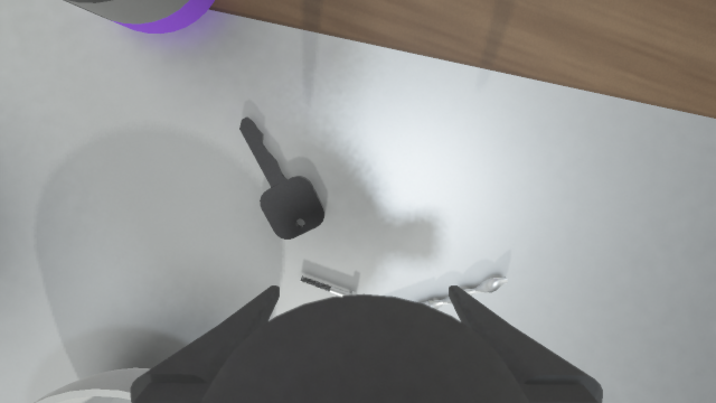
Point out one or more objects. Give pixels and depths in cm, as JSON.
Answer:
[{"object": "key", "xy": [283, 191], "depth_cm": 15.7}, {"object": "bolt", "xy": [326, 287], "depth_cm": 16.7}]

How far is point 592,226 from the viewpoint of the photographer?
0.546 feet

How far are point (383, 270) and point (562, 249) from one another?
0.08 metres

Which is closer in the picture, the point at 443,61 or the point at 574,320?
the point at 443,61

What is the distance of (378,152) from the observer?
0.519ft

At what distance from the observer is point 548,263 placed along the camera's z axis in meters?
0.17

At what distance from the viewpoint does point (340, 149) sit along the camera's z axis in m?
0.16

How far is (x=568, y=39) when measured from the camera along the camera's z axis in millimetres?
151

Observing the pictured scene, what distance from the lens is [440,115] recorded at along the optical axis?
15.6 centimetres

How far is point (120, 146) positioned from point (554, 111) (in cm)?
18.3

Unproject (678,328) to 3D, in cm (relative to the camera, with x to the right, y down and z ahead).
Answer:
(15.4, 6.1, 17.8)

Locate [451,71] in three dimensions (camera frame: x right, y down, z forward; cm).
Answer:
(3.8, -5.3, 15.2)

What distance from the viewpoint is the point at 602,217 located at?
16.6 centimetres

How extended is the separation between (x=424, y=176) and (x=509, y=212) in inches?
1.64

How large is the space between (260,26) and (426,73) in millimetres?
69

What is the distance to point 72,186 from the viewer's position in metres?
0.16
